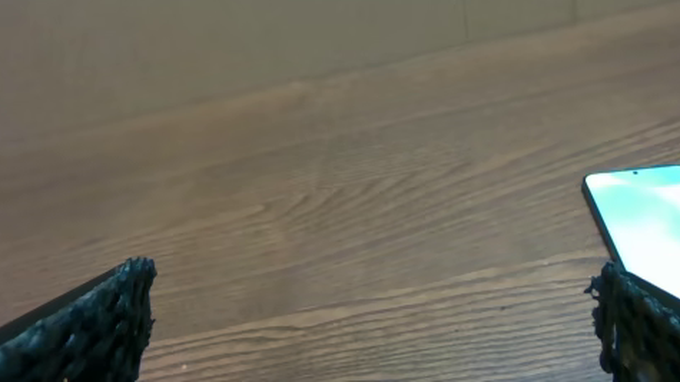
How far left/right must the TCP travel to sit in line with the phone? -> right by 180 mm
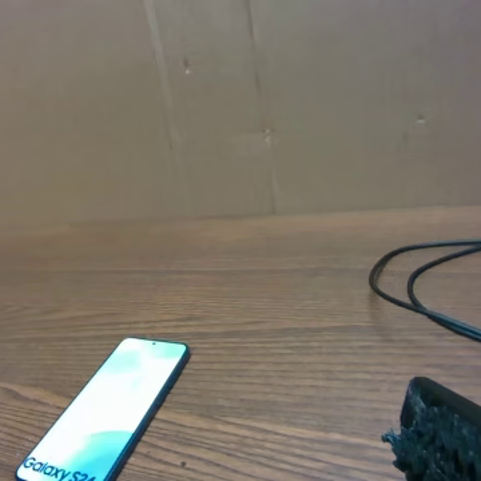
How far left/right must the TCP travel to sit in line with the phone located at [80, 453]? -> left by 87 mm
